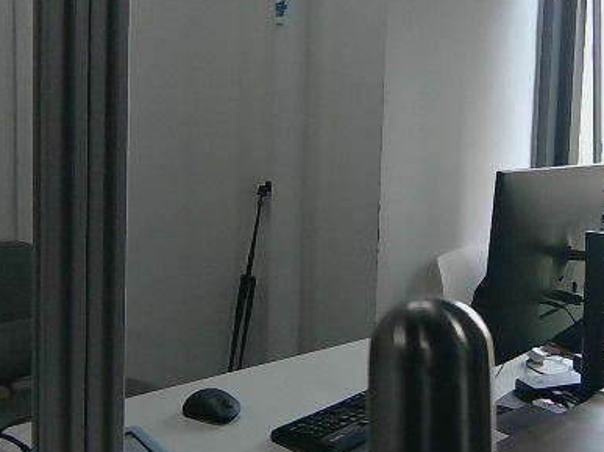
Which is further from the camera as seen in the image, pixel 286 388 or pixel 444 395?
pixel 286 388

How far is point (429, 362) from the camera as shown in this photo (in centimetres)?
12.3

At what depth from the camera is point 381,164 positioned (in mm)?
2472

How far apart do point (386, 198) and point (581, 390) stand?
1289 millimetres

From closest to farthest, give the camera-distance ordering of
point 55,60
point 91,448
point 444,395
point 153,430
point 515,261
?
1. point 444,395
2. point 55,60
3. point 91,448
4. point 515,261
5. point 153,430

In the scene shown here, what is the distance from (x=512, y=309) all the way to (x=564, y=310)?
22.3cm

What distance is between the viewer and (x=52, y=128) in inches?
21.30

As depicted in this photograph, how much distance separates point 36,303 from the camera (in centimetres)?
56.0

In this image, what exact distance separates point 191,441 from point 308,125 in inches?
65.90

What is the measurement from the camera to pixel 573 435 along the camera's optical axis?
974 millimetres

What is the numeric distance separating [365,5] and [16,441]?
5.849 ft

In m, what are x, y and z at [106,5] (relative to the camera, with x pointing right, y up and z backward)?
(-0.146, 0.166, -0.557)

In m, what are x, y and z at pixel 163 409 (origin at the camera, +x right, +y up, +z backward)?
(-0.246, -0.327, -1.349)

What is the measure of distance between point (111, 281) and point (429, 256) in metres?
2.210

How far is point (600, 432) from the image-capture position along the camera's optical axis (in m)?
0.978

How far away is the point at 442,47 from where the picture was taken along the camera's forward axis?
260.3 centimetres

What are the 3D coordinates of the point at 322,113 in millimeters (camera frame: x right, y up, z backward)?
(74, 414, -2644)

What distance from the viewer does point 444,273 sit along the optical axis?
8.801ft

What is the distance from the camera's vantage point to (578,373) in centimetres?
147.8

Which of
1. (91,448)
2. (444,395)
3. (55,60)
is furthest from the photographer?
(91,448)

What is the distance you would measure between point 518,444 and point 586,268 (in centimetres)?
44.9

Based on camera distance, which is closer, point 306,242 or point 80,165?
point 80,165
